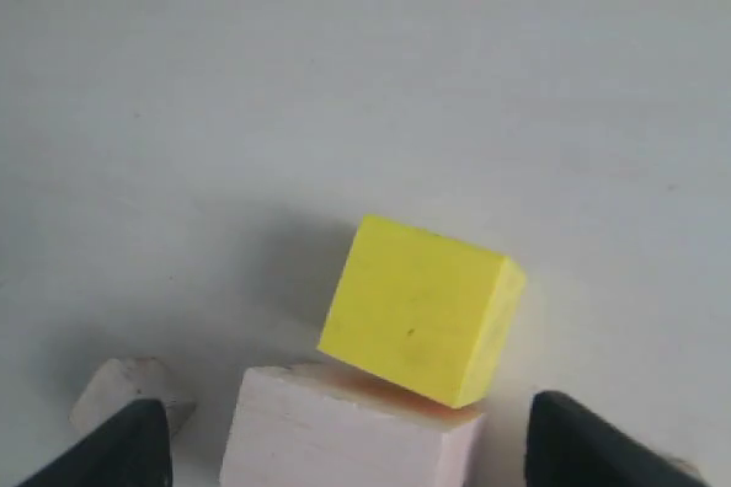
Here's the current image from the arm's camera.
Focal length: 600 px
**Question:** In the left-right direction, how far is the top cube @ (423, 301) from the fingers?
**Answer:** Just about 30 mm to the right.

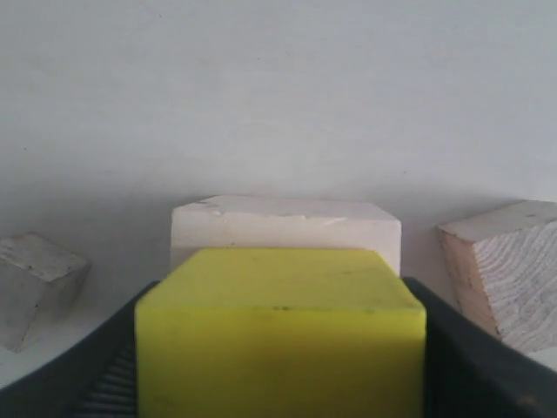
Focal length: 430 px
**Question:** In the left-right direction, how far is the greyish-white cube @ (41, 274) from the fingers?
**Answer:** Just about 113 mm to the left.

